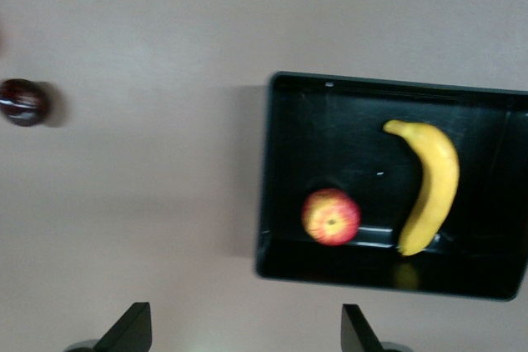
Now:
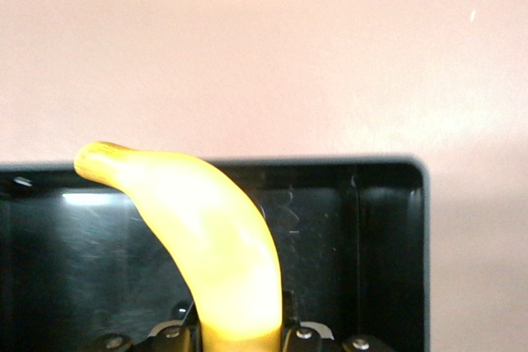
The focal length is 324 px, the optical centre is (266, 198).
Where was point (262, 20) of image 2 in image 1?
out of view
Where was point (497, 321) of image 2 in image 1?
out of view
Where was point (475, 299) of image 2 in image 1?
out of view
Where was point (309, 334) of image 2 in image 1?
on the gripper
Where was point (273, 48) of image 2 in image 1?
out of view
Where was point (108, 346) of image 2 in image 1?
on the gripper
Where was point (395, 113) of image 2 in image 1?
out of view
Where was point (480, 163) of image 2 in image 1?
out of view
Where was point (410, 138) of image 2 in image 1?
out of view
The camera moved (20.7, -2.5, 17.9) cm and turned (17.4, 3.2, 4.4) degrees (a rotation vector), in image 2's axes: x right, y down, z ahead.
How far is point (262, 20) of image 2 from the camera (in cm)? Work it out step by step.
Match in image 1: out of view, so can't triangulate
Depth ≈ 27.0 cm
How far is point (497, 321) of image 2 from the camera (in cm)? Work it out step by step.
Match in image 1: out of view, so can't triangulate
Depth ≈ 27.4 cm
